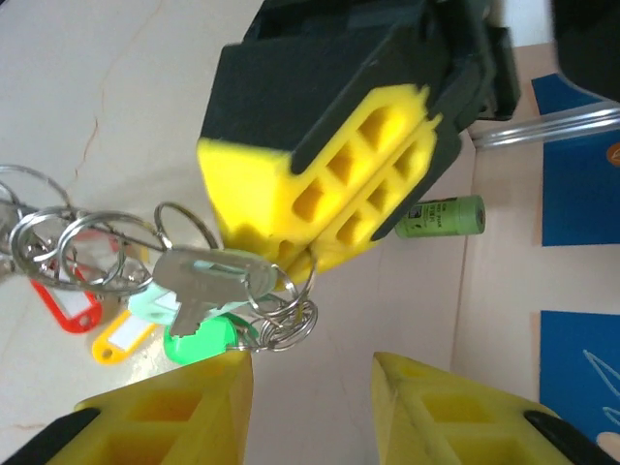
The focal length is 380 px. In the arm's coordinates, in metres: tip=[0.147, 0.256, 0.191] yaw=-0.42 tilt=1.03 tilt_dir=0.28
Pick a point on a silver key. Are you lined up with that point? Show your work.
Silver key: pixel (207, 280)
Where the gripper would land if lowered vertically: (55, 316)
Offset right in the picture ≈ -0.022 m, ignoring height (the point only appears right of the landing spot because of the viewpoint)
Offset up in the picture ≈ 0.022 m
Picture right, in the arm's axes = (cos(yaw), sin(yaw)) = (cos(-0.42), sin(-0.42)) = (0.913, -0.408)
Picture up, in the arm's axes = (-sin(yaw), cos(yaw)) = (0.408, 0.913)
Move = offset right × picture right + offset up × picture up = -0.022 × (0.913, -0.408) + 0.022 × (0.408, 0.913) = (-0.011, 0.029) m
Goal = tip + move = (0.147, 0.256) + (-0.011, 0.029) = (0.136, 0.285) m
Length of the move = √((-0.011)² + 0.029²) = 0.031 m
Lined up (within 0.02 m)? 0.031 ≥ 0.02, so no
